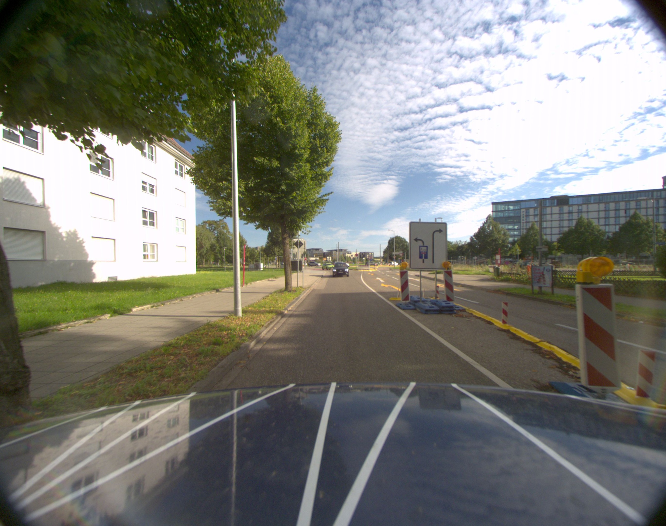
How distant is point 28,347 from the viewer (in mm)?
4311

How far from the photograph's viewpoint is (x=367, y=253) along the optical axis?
164 ft

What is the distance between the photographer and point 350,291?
14.0 m

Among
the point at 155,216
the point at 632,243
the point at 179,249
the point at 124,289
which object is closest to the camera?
the point at 124,289

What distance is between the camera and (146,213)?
61.1 ft

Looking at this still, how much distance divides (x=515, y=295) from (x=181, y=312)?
1336 centimetres

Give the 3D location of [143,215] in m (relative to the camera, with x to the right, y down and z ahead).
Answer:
(-14.90, -3.89, 18.30)

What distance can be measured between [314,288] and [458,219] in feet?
34.2

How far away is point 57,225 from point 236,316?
46.4 ft

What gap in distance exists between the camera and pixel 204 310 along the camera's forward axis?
26.0ft

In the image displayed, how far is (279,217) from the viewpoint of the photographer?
1069cm

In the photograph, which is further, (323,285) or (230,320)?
(323,285)

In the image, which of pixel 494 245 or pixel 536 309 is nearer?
pixel 536 309

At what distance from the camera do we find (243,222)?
12.5 m

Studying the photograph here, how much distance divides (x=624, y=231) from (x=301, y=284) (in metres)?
82.1

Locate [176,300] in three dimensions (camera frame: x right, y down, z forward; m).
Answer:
(-5.89, 1.30, 8.75)

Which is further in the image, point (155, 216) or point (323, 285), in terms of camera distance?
point (155, 216)

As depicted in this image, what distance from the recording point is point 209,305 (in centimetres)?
881

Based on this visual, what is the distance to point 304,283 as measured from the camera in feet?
60.9

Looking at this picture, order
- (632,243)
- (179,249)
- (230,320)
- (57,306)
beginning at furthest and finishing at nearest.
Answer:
1. (632,243)
2. (179,249)
3. (57,306)
4. (230,320)

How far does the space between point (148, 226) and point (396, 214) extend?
2030cm

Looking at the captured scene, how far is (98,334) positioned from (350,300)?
26.1 ft

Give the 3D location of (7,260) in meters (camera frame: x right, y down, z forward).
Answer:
(-14.88, -0.24, 10.66)
